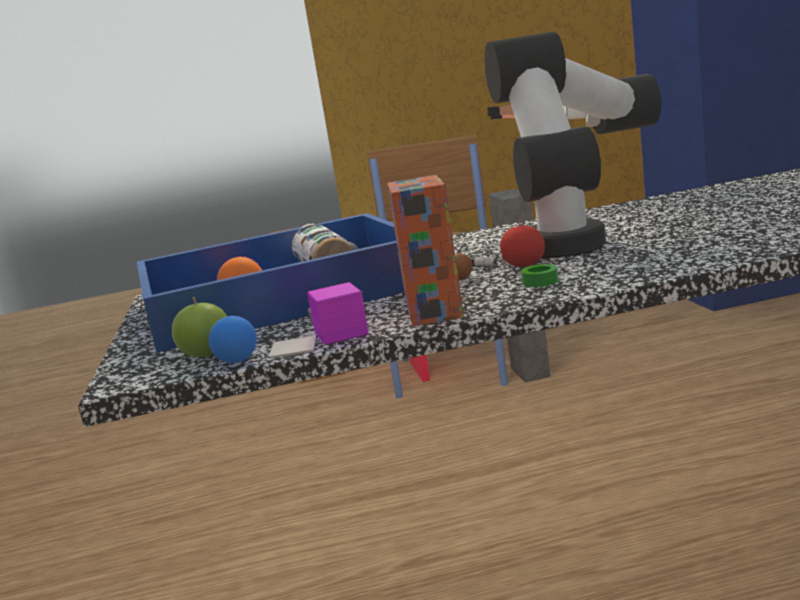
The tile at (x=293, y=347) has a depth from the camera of 39.3 inches.
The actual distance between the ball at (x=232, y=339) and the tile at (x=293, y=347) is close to 3.2 inches.
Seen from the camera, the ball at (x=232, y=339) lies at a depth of 37.5 inches.
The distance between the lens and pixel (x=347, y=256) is 44.8 inches.
